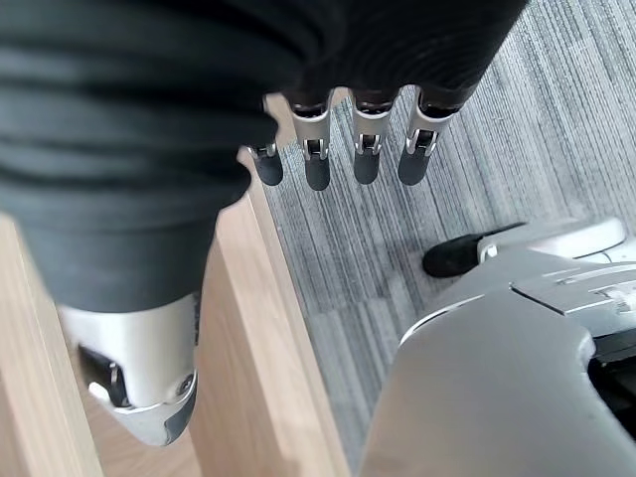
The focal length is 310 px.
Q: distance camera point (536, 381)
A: about 9.0 cm
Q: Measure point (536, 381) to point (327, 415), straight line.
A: about 67.7 cm
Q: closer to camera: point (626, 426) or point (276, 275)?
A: point (626, 426)
